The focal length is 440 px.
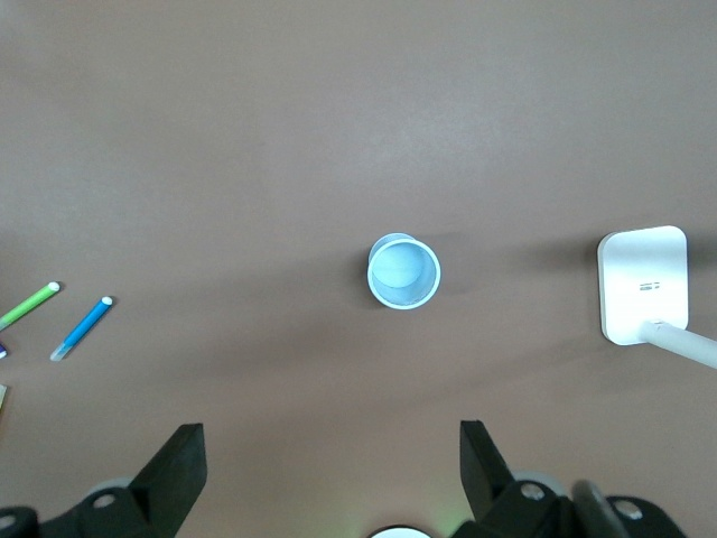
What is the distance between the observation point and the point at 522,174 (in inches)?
23.99

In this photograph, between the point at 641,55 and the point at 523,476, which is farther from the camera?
the point at 523,476

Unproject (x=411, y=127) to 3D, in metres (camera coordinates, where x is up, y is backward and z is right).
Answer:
(0.199, -0.600, 0.070)

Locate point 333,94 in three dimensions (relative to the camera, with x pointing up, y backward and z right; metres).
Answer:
(0.242, -0.594, -0.038)

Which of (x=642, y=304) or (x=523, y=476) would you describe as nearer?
(x=642, y=304)

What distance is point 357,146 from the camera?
0.605m

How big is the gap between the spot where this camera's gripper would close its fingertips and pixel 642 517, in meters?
0.102

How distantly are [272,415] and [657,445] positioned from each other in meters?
0.608

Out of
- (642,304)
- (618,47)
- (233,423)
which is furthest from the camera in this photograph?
(233,423)

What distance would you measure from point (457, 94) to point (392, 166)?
0.429 ft

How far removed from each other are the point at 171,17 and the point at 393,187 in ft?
1.239

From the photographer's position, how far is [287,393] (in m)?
0.669

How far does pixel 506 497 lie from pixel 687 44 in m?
0.719

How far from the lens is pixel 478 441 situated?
13.1cm

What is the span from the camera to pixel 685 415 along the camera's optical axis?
2.197 ft

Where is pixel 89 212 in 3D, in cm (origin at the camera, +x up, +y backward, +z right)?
(8.5, -62.4, -39.5)

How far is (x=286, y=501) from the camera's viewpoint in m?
0.702

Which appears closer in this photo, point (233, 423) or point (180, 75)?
point (180, 75)

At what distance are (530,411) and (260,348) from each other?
42.8 centimetres

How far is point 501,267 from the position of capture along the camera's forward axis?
0.632 m

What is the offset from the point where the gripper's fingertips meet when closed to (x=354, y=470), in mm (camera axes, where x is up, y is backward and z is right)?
(-259, -527, 0)

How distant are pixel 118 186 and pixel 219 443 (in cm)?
41.9

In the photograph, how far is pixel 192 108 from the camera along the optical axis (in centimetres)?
59.9

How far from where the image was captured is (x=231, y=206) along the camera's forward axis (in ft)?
2.038

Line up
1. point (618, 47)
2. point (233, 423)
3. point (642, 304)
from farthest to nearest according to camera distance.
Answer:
point (233, 423)
point (642, 304)
point (618, 47)

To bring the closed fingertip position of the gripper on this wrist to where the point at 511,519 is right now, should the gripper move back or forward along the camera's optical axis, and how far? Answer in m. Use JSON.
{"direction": "back", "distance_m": 0.069}

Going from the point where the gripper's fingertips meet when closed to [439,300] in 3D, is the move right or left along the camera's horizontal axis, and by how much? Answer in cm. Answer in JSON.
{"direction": "right", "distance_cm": 12.7}
